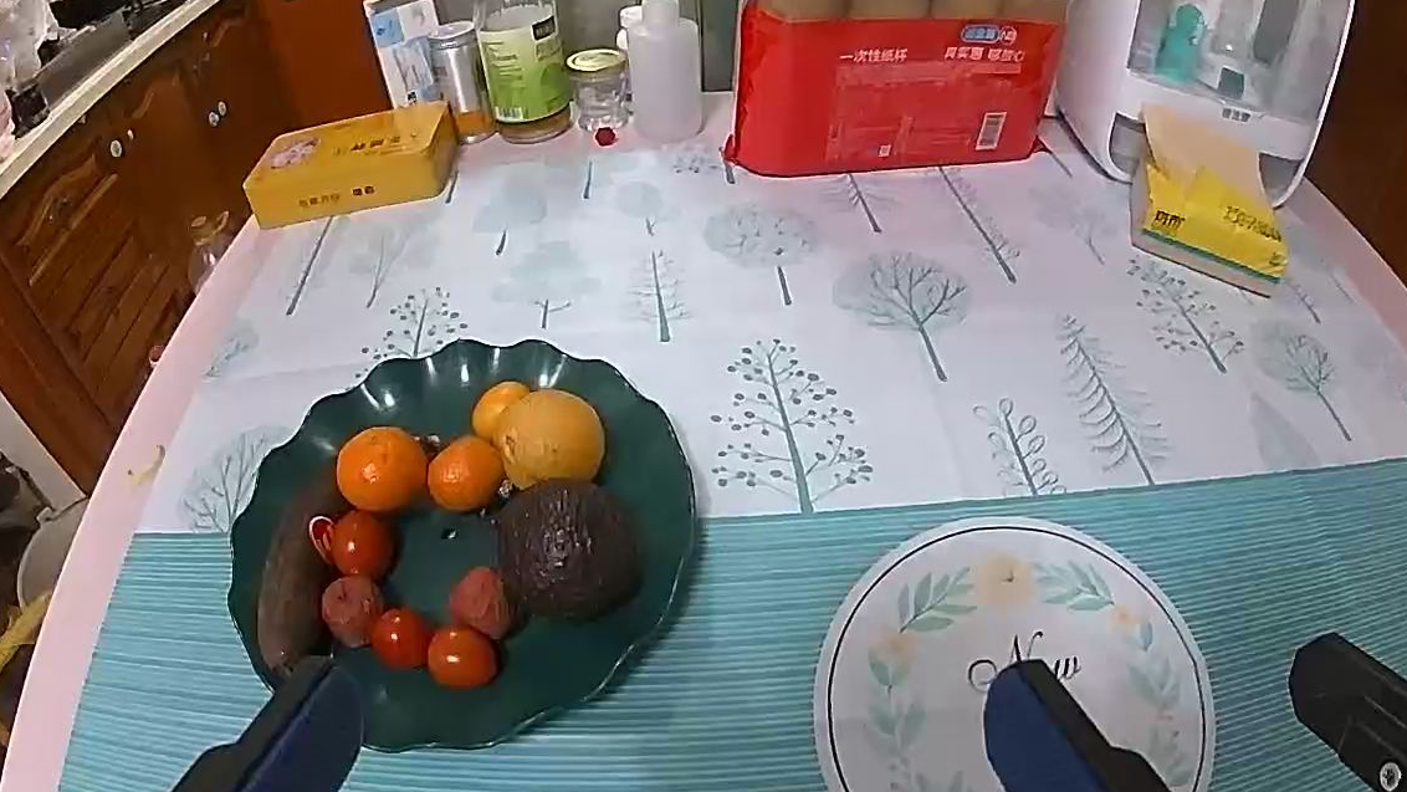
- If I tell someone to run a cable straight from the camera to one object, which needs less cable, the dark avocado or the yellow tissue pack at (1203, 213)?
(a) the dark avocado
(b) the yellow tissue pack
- (a)
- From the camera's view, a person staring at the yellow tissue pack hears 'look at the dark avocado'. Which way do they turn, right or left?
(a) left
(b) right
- (a)
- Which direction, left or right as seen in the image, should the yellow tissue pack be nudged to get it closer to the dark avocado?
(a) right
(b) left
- (b)
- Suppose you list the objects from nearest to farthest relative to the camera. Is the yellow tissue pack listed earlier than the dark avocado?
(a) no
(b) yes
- (a)
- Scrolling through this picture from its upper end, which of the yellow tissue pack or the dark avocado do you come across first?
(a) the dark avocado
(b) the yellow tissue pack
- (b)
